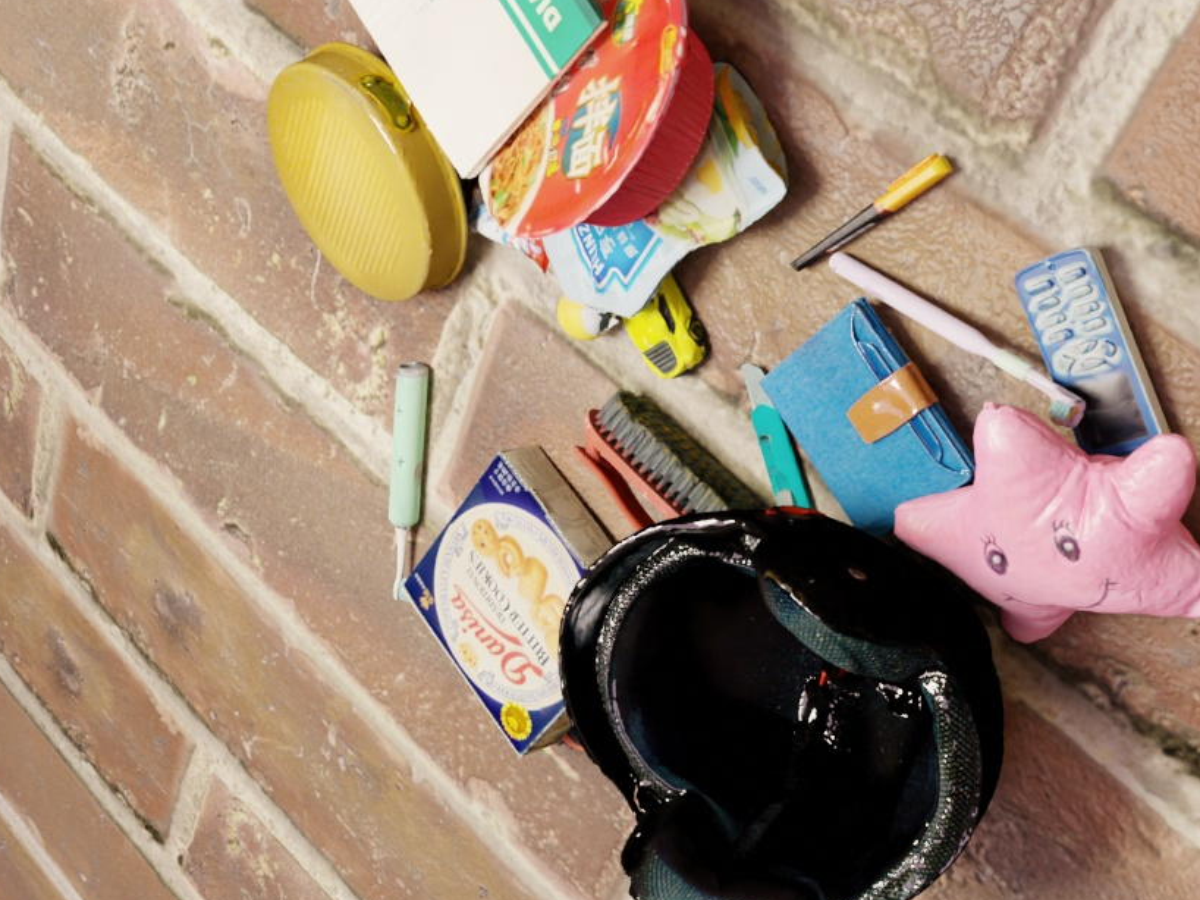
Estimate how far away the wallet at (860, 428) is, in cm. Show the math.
Edge pixels: (832, 317), (949, 491)
True size ≈ 13.2 cm
Size in pixels = √((949 - 832)² + (491 - 317)²) = 210 px
Focal length ≈ 1350 px
Distance from the camera = focal length · true size / size in pixels = 1350 · 13.2 / 210 = 84.9 cm
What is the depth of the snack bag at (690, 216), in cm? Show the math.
Edge pixels: (763, 104), (572, 301)
True size ≈ 18.1 cm
Size in pixels = √((763 - 572)² + (301 - 104)²) = 274 px
Distance from the camera = focal length · true size / size in pixels = 1350 · 18.1 / 274 = 89.2 cm
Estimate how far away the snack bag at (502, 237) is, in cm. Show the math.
Edge pixels: (469, 196), (549, 265)
True size ≈ 7.8 cm
Size in pixels = √((549 - 469)² + (265 - 196)²) = 106 px
Distance from the camera = focal length · true size / size in pixels = 1350 · 7.8 / 106 = 99.3 cm
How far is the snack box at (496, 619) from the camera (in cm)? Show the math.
Edge pixels: (435, 538), (569, 727)
True size ≈ 18.3 cm
Size in pixels = √((569 - 435)² + (727 - 538)²) = 232 px
Distance from the camera = focal length · true size / size in pixels = 1350 · 18.3 / 232 = 106.5 cm
